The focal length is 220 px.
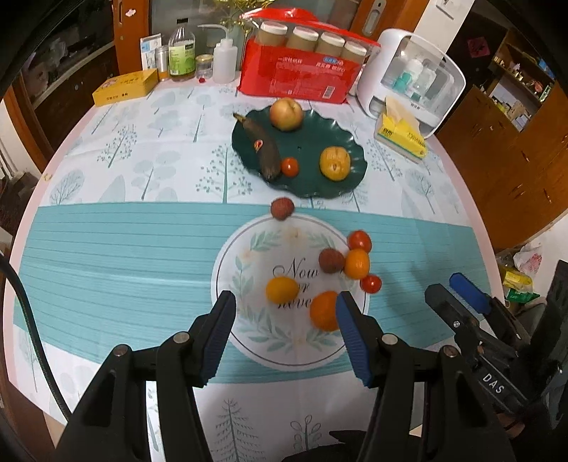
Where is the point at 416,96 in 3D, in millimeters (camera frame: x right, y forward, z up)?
(356, 404, 386)

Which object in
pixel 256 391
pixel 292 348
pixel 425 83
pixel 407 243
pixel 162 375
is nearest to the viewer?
pixel 162 375

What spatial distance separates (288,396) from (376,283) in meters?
0.176

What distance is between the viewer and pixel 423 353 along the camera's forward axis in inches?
2.67

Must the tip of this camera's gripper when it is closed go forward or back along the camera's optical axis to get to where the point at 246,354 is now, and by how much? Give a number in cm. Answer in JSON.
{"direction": "forward", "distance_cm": 8.6}

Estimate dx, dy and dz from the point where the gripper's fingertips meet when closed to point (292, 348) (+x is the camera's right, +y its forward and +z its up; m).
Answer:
(0.011, 0.099, -0.087)

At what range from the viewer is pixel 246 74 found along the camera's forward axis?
0.379 metres

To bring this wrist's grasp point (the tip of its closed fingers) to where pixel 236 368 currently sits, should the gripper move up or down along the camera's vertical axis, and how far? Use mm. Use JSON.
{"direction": "down", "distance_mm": 104}

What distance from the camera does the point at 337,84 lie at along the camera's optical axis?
426mm

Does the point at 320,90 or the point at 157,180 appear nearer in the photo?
the point at 157,180

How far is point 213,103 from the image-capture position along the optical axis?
40.0cm

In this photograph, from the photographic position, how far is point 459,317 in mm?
108

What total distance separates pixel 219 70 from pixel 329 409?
0.712 metres

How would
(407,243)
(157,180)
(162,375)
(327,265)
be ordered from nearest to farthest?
(162,375) → (327,265) → (157,180) → (407,243)

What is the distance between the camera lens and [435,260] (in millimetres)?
331

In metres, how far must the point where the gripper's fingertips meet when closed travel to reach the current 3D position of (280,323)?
0.124

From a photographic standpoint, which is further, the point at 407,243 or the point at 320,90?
the point at 320,90

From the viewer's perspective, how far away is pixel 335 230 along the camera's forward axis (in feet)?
1.019

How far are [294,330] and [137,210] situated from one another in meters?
0.266

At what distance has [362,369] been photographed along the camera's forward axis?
0.071m

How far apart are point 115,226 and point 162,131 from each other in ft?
0.694

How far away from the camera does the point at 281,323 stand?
0.239m

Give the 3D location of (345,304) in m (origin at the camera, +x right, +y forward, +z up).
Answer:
(0.031, 0.103, -0.031)

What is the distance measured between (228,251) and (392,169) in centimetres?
37.8

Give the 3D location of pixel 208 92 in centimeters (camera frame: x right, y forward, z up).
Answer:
(-18.2, 42.2, 36.4)

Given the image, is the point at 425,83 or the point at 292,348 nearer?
the point at 292,348

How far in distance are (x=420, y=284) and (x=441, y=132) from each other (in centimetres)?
232.5
